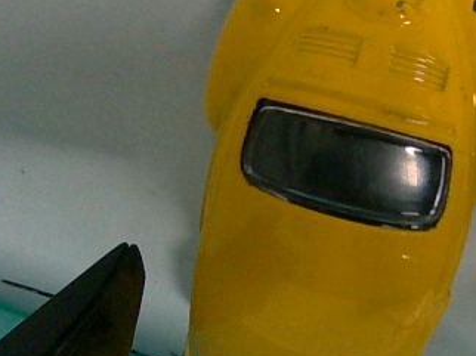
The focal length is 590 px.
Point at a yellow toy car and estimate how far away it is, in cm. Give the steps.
Location: (340, 206)
Edges: (215, 153), (472, 208)
Span in pixels = sqrt((472 - 215)^2 + (208 - 153)^2) = 263 px
True span: about 3.5 cm
Distance = focal length * true span / span in pixels = 590 * 3.5 / 263 = 7.9 cm
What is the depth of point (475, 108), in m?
0.080
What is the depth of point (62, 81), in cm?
11.4
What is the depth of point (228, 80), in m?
0.085
